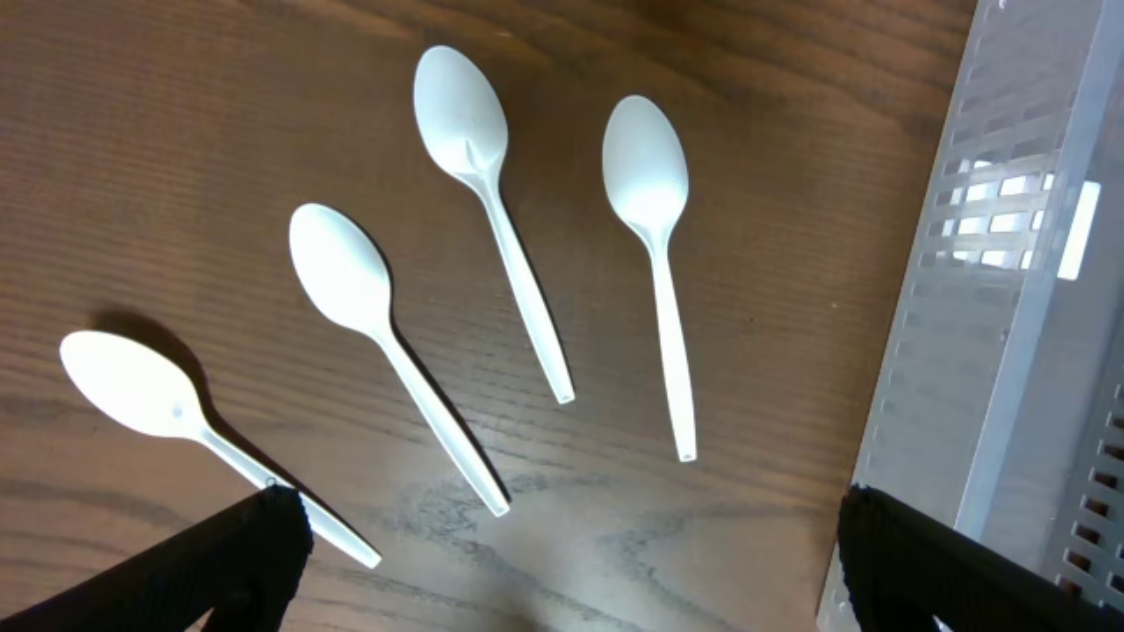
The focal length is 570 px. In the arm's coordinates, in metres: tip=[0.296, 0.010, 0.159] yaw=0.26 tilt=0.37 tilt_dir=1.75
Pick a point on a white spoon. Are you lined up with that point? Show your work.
White spoon: at (641, 150)
Spot straight below the gripper: (551, 359)
Offset right in the picture ≈ 0.039 m
Offset up in the picture ≈ 0.095 m
Picture right, in the arm's axes = (cos(yaw), sin(yaw)) = (cos(0.26), sin(0.26)) = (0.966, 0.257)
Picture up, in the arm's axes = (-sin(yaw), cos(yaw)) = (-0.257, 0.966)
Move = offset right · picture right + offset up · picture up = 0.039 · (0.966, 0.257) + 0.095 · (-0.257, 0.966) = (0.013, 0.102) m
New position = tip + move = (0.296, 0.010) + (0.013, 0.102) = (0.309, 0.112) m
Distance to move = √(0.013² + 0.102²) = 0.103 m
Lined up (within 0.02 m)? 0.103 ≥ 0.02, so no
